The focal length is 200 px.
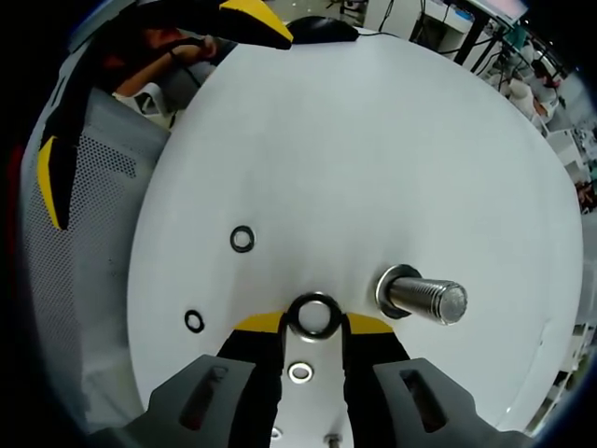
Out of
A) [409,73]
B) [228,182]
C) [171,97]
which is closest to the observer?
[228,182]

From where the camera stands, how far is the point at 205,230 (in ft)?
0.445

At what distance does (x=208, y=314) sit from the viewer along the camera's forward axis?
124 millimetres

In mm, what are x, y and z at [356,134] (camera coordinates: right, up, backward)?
(43, 77, -147)

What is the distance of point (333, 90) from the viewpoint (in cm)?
15.8

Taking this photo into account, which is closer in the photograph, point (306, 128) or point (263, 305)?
point (263, 305)

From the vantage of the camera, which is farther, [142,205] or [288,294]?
[142,205]

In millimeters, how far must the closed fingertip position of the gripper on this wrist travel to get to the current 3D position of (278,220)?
71

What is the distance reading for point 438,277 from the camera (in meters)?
0.124

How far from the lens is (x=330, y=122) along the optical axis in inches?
5.89

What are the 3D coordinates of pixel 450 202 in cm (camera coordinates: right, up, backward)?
(12.3, 2.2, -13.5)

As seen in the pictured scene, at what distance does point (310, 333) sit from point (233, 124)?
181mm

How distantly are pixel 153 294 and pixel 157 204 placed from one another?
8.0 cm

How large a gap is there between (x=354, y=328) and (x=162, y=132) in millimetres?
239

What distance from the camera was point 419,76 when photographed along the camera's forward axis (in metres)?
0.166

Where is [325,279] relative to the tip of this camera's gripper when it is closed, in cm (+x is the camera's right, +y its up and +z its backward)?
(0.9, 2.8, -0.2)

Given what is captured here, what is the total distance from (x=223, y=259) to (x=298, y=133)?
113 millimetres

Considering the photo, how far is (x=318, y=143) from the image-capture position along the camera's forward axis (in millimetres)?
146

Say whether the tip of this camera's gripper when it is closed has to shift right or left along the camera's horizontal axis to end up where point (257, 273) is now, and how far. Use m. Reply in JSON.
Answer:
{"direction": "left", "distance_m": 0.036}

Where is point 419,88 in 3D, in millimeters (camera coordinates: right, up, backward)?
(134, 165, -160)

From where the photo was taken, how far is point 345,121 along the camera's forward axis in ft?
0.490

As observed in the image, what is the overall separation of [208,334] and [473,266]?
22.4 cm

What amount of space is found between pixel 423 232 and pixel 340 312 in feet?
0.278

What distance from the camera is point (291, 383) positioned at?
113 mm

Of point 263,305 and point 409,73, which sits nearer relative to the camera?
point 263,305

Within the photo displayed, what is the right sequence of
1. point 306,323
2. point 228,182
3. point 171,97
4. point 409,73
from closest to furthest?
point 306,323
point 228,182
point 409,73
point 171,97

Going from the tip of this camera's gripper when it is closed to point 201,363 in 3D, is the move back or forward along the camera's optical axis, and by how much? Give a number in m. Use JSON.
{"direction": "back", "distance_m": 0.072}
